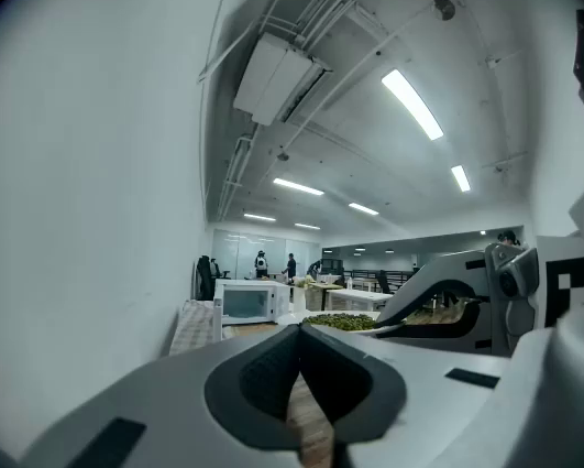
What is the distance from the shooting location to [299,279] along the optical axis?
1148mm

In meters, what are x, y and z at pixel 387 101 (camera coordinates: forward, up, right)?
(1.785, 1.859, 1.306)

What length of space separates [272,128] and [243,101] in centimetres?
137.1

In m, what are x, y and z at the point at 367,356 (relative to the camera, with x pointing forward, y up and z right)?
(0.057, -0.053, 0.033)

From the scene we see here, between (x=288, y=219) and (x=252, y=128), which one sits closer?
(x=252, y=128)

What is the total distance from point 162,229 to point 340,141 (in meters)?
2.85

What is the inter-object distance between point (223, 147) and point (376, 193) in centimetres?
427.6

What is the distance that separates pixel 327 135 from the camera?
2.49 metres

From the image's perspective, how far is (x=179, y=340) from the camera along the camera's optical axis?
1.900 feet

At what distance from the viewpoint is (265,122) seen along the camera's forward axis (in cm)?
182.0

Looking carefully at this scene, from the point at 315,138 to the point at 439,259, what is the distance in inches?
134.61

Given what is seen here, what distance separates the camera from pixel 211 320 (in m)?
0.90

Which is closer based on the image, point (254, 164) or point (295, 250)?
point (254, 164)

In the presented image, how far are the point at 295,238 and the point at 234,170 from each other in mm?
3535

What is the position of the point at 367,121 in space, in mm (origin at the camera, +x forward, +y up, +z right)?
(2236, 1796, 1184)

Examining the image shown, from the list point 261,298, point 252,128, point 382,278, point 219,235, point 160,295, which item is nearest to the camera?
point 160,295

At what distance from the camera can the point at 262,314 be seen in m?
1.01

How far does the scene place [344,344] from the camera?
0.07 meters

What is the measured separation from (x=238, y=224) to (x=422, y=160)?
5.55 metres

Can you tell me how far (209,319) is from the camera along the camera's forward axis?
905 mm

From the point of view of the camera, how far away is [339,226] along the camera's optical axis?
585.5 cm

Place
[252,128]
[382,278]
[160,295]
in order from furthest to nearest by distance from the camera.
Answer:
1. [382,278]
2. [252,128]
3. [160,295]

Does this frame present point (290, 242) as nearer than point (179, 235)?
No
